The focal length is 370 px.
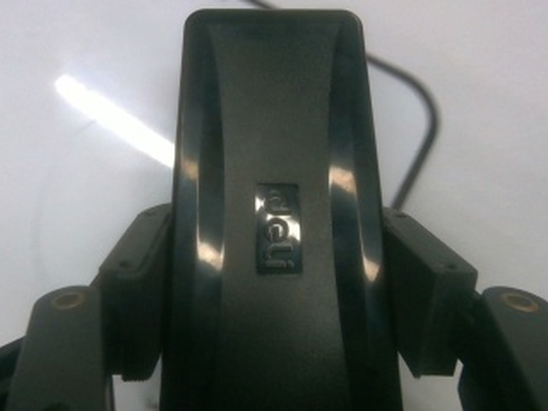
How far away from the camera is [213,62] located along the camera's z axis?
0.280 feet

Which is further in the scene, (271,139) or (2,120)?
(2,120)

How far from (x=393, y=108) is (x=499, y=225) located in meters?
0.053

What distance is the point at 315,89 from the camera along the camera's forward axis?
0.280 ft

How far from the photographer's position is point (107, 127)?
4.81 inches

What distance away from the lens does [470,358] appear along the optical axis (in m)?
0.066

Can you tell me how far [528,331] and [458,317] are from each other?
0.034 feet

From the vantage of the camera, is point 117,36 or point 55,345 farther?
point 117,36

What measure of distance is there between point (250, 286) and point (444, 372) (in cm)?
3.9

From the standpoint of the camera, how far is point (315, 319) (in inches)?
2.90

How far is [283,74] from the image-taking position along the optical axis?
0.281 feet

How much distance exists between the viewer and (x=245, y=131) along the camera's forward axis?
0.081 m

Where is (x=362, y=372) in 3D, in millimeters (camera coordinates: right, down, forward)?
(16, 31, 71)

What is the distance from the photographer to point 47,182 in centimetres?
11.4

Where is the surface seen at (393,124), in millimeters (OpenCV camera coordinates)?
(41, -28, 134)

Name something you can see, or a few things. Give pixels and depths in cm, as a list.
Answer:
- black eraser [273, 213]: 7.8 cm

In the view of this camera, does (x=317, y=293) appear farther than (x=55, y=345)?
Yes

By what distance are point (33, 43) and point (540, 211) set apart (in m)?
0.190
